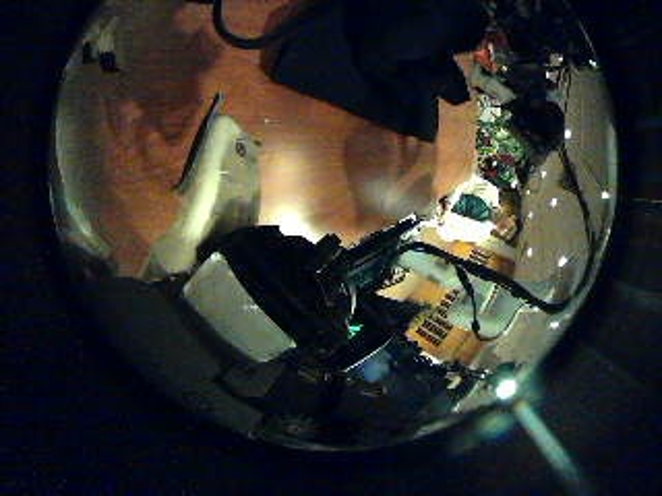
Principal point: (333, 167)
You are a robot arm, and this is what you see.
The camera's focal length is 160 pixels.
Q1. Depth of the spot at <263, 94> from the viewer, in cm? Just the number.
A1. 12.1

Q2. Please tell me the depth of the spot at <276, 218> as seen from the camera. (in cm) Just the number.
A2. 15.1

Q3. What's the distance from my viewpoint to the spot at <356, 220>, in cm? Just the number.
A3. 22.1

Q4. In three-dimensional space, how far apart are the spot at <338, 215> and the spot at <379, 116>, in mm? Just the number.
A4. 139

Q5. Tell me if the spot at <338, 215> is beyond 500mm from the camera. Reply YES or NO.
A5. NO

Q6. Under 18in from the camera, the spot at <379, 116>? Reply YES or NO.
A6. YES

